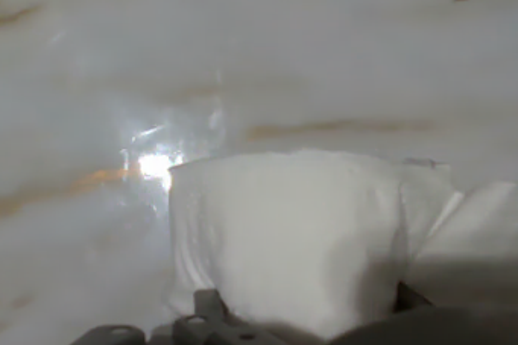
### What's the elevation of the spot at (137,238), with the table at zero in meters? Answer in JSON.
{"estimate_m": 0.000}

